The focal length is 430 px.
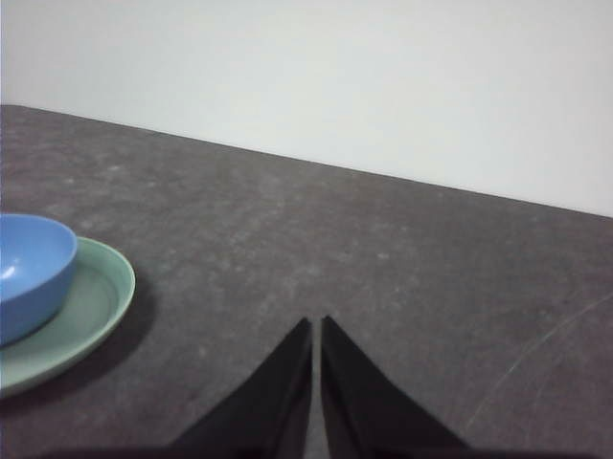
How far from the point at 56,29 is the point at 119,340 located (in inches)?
28.55

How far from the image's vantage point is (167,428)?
261 mm

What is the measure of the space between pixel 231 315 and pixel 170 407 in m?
0.10

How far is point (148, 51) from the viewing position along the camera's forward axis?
76.3 cm

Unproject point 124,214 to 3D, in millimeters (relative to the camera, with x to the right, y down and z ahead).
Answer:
(-222, -16, 509)

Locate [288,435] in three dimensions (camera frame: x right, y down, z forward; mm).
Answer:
(-5, 40, 83)

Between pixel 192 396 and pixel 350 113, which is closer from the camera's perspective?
pixel 192 396

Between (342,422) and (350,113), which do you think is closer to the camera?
(342,422)

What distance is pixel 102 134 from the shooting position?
76.8 centimetres

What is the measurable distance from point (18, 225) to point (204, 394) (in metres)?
0.21

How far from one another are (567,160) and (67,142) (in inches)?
31.26

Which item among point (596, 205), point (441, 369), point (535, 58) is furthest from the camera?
point (596, 205)

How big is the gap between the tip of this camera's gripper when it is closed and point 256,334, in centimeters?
23.3

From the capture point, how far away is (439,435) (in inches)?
2.71

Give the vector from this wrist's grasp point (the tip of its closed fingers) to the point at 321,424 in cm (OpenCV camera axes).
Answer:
(0.3, 9.3, 14.8)

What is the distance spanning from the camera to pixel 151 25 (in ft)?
2.44

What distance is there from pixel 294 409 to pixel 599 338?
405 millimetres

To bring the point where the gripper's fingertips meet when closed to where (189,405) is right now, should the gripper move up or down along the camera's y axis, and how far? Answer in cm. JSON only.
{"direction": "down", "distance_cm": 8.5}

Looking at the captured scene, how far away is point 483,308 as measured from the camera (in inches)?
16.31

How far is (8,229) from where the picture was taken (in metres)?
0.35

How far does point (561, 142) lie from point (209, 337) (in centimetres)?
59.1

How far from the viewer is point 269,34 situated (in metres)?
0.70

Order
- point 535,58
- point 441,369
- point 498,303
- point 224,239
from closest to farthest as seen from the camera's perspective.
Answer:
point 441,369 < point 498,303 < point 224,239 < point 535,58

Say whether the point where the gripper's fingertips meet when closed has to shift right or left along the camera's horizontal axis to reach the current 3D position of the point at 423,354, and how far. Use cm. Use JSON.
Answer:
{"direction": "right", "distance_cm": 8.7}

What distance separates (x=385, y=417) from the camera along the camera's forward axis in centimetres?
7.3

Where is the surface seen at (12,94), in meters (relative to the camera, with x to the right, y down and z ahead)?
(-0.610, -0.272, 0.875)

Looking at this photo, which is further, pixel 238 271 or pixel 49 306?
pixel 238 271
